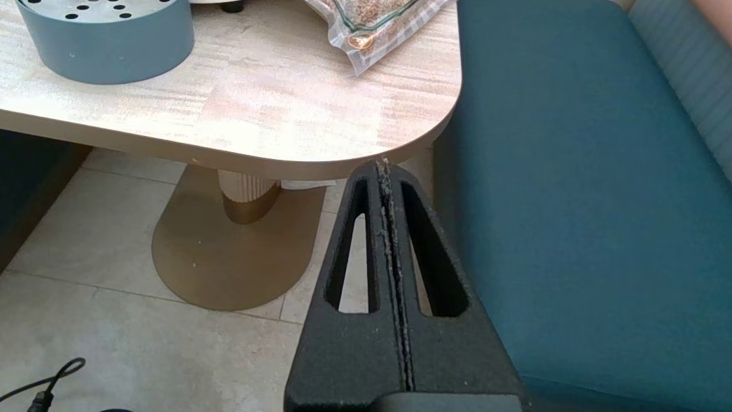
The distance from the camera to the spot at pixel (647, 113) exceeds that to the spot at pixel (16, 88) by 63.6 centimetres.
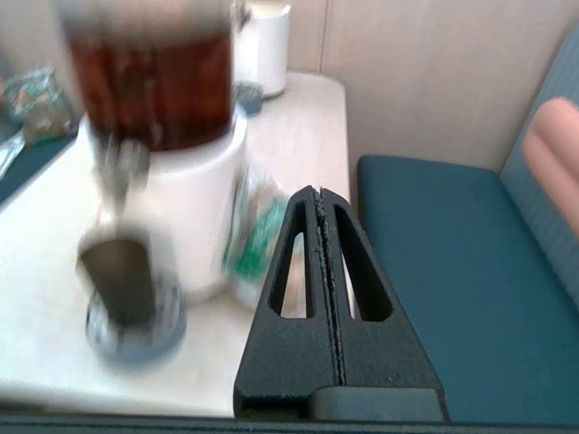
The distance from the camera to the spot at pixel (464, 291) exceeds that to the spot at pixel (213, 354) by 49.4 centimetres.
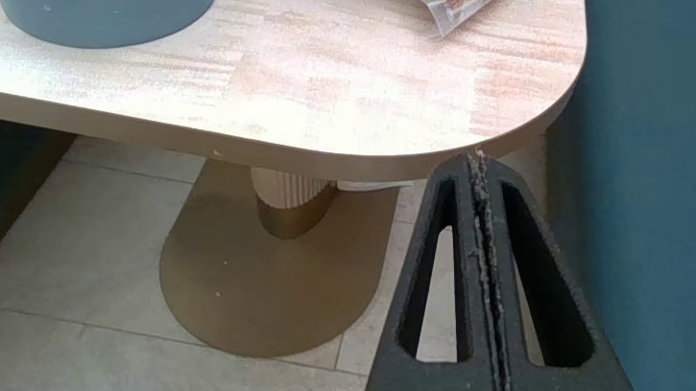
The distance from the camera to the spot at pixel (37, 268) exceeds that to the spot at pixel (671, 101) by 31.0 centimetres.
